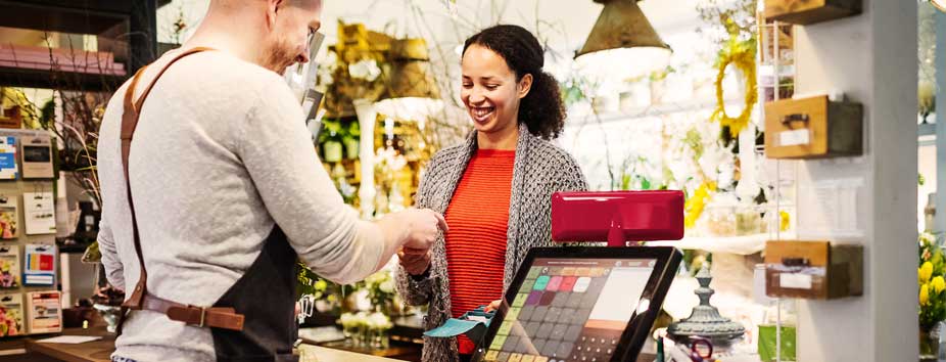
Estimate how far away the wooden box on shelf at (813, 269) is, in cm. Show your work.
Opposite edges: (765, 269), (863, 269)
Physical span ≈ 16.7 cm
Span in pixels = 863 - 765 = 98 px
Focal length ≈ 950 px
Distance from the camera = focal length × physical span / span in pixels = 950 × 16.7 / 98 = 161.9 cm
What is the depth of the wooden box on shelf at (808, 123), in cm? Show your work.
Opposite edges: (764, 126), (863, 126)
Physical span ≈ 16.5 cm
Span in pixels = 863 - 764 = 99 px
Distance from the camera = focal length × physical span / span in pixels = 950 × 16.5 / 99 = 158.3 cm
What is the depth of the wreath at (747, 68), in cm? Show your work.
Opposite edges: (741, 40), (732, 137)
Physical span ≈ 38.9 cm
Span in pixels = √((741 - 732)² + (137 - 40)²) = 97 px
Distance from the camera = focal length × physical span / span in pixels = 950 × 38.9 / 97 = 381.0 cm
